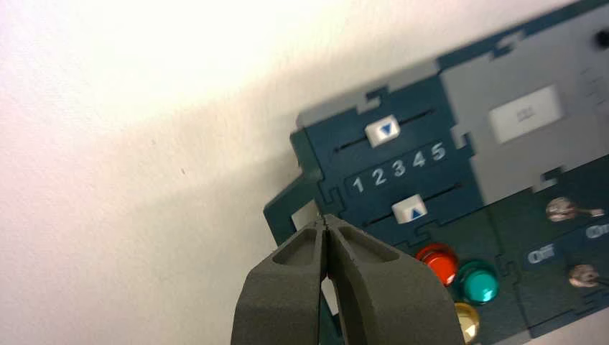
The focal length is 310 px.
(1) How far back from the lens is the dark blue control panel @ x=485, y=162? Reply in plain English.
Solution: The estimated depth of the dark blue control panel @ x=485, y=162 from the camera is 21.8 cm.
